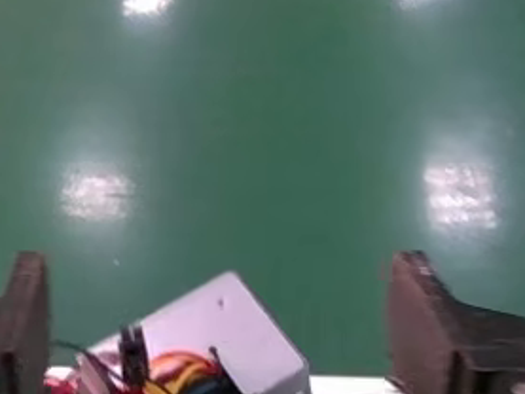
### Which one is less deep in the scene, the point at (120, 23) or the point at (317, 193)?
point at (317, 193)

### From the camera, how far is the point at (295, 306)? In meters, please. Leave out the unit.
1.51

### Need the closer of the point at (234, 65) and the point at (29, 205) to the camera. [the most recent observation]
point at (29, 205)

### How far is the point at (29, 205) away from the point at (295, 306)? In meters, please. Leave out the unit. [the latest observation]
0.59

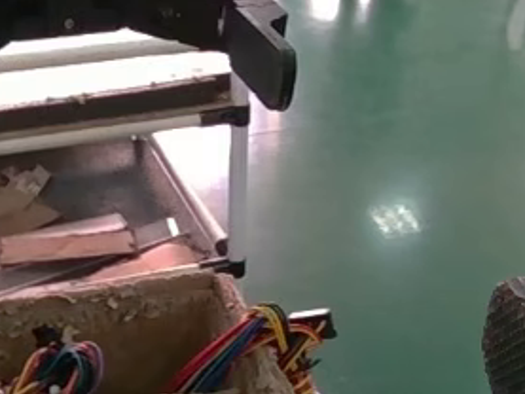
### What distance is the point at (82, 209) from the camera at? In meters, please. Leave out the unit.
1.47

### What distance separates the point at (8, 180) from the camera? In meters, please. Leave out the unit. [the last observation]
1.52

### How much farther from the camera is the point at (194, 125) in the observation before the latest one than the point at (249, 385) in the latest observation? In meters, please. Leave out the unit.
1.40

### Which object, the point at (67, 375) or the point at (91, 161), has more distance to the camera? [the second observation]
point at (91, 161)

